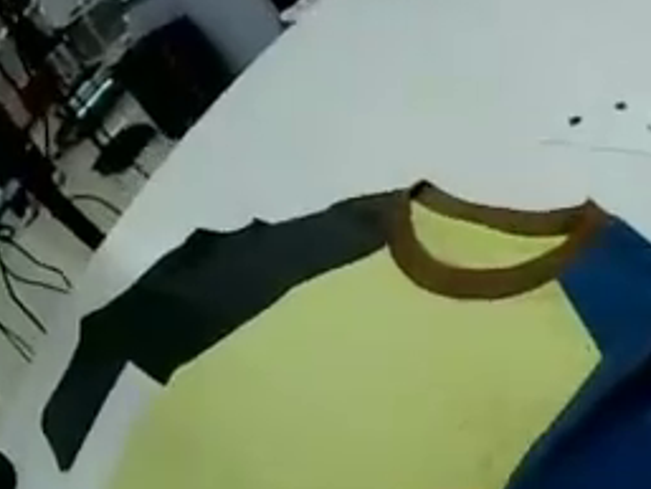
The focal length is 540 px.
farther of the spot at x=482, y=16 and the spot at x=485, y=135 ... The spot at x=482, y=16
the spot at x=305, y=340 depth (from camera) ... 0.329m
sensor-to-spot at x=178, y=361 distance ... 0.388m
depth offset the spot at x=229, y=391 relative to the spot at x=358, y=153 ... -0.088m
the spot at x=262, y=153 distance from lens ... 0.516m
